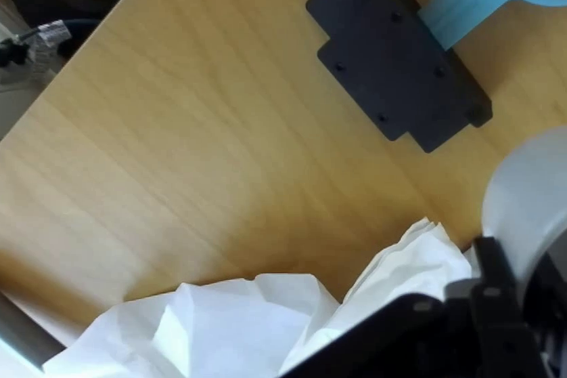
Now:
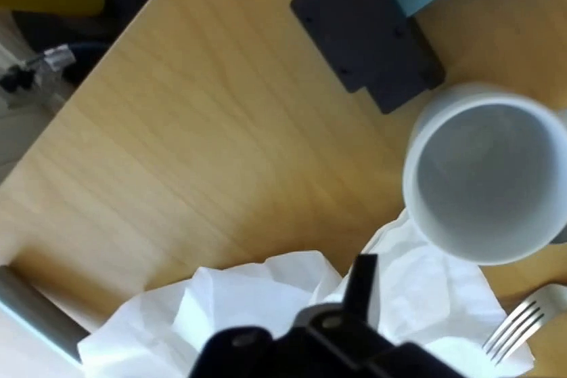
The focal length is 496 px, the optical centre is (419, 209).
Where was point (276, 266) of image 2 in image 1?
[267, 285]
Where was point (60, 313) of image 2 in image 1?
[29, 321]
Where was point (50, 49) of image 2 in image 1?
[44, 23]
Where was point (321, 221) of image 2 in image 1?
[317, 237]
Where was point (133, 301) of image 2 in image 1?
[111, 313]
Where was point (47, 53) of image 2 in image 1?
[41, 27]
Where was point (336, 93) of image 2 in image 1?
[339, 98]
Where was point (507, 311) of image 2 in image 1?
hidden
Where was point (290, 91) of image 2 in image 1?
[288, 94]
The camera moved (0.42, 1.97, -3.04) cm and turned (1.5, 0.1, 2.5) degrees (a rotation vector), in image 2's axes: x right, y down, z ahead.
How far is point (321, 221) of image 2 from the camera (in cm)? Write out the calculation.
Same point in image 1: (317, 237)
Lens distortion: small
Without the rotation = (317, 237) rotated by (-1.5, -0.1, -2.5) degrees = (318, 255)
Shift in y = 255 - 221 = 34 px
Pixels from centre = 255 - 209 = 46 px
Depth = (focal length * move down - pixels from centre * move ahead) / shift = (496 * 1.97 - 46 * (-3.04)) / 34 = (977.12 - (-139.84)) / 34 = 1116.96 / 34 = 32.9 cm
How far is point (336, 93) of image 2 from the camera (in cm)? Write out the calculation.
Same point in image 1: (339, 98)
Lens distortion: small
Without the rotation = (339, 98) rotated by (-1.5, -0.1, -2.5) degrees = (334, 115)
Shift in y = 115 - 93 = 22 px
Pixels from centre = 115 - 209 = -94 px
Depth = (focal length * move down - pixels from centre * move ahead) / shift = (496 * 1.97 - (-94) * (-3.04)) / 22 = (977.12 - 285.76) / 22 = 691.36 / 22 = 31.4 cm
